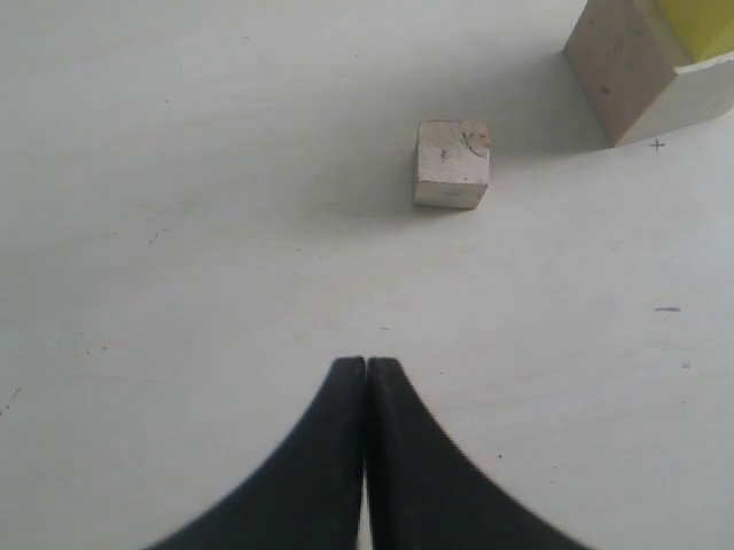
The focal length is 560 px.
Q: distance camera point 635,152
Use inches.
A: 14.2
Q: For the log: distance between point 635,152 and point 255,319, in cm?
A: 25.8
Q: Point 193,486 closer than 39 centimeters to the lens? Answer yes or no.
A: yes
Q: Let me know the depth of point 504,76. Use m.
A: 0.378
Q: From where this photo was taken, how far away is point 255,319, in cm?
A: 33.1
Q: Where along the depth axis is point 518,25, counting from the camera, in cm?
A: 39.0
